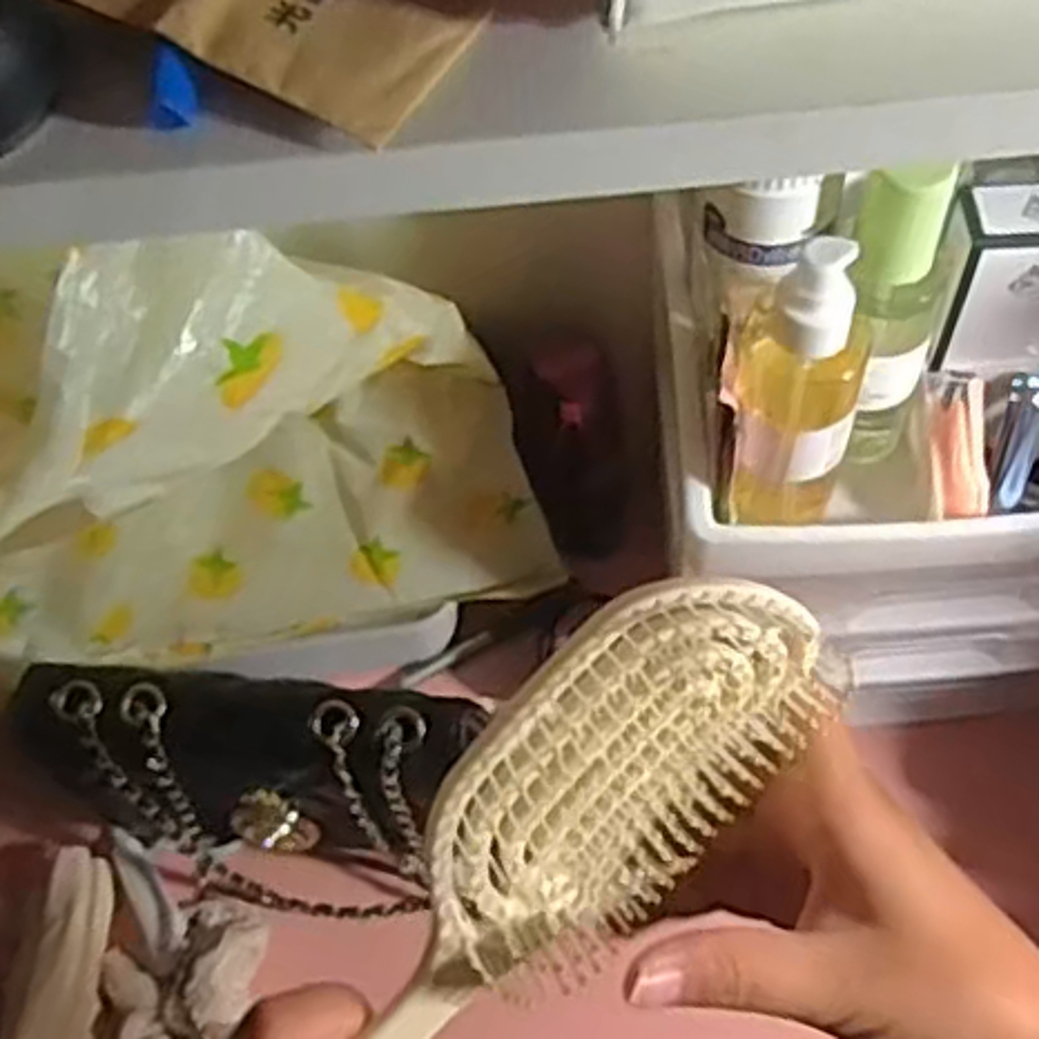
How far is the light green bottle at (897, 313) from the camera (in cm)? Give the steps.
Edges: (911, 166), (875, 461)
Physical size ≈ 11.1 cm
Apparent size = sqrt((911 - 875)^2 + (461 - 166)^2) = 297 px
Focal length ≈ 1260 px
Distance from the camera = focal length * physical size / apparent size = 1260 * 11.1 / 297 = 47.1 cm
